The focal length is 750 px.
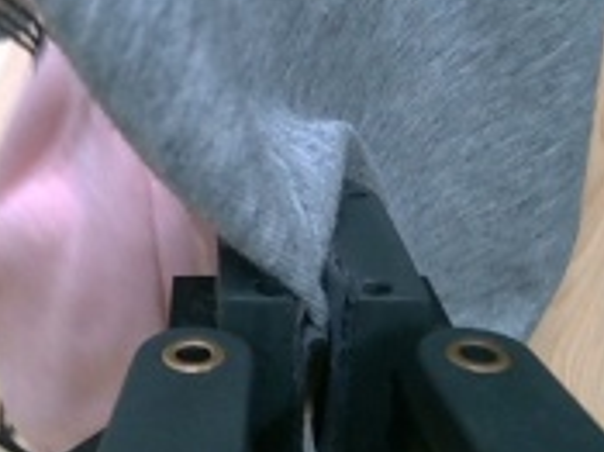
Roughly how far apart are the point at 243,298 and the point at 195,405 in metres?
0.02

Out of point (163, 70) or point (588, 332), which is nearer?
point (163, 70)

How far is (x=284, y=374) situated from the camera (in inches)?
3.28

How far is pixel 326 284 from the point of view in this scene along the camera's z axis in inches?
3.51

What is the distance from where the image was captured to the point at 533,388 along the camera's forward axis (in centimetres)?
7.0

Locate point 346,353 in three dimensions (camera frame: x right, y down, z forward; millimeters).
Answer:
(4, 14, 82)

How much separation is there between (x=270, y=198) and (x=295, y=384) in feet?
0.07

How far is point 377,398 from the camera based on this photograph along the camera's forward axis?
8.3cm

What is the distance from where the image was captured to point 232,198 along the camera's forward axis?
0.08 metres

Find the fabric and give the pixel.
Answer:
(295, 39)

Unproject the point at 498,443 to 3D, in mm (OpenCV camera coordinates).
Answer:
(15, 17, 62)

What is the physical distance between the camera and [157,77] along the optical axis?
0.07m

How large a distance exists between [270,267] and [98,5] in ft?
0.12

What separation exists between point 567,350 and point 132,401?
340 mm

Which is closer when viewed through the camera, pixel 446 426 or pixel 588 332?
pixel 446 426

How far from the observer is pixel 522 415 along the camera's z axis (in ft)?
0.22

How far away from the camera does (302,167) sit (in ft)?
0.30
